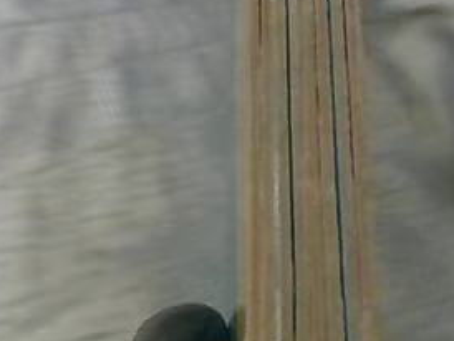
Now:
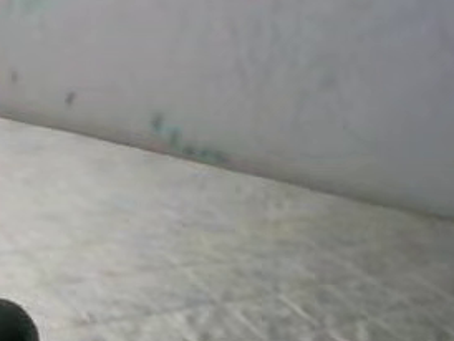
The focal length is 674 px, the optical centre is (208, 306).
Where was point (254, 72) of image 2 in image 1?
out of view
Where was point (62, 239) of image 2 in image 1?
out of view
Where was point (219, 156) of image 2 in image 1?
out of view
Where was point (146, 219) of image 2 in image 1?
out of view
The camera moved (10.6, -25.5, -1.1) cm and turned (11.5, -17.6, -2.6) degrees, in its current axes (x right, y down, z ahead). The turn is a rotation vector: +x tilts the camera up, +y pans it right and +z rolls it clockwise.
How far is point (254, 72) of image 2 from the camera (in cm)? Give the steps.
Match in image 1: out of view, so can't triangulate
Estimated depth: about 127.9 cm
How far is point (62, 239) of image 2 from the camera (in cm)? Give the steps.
Match in image 1: out of view, so can't triangulate
Estimated depth: about 96.0 cm
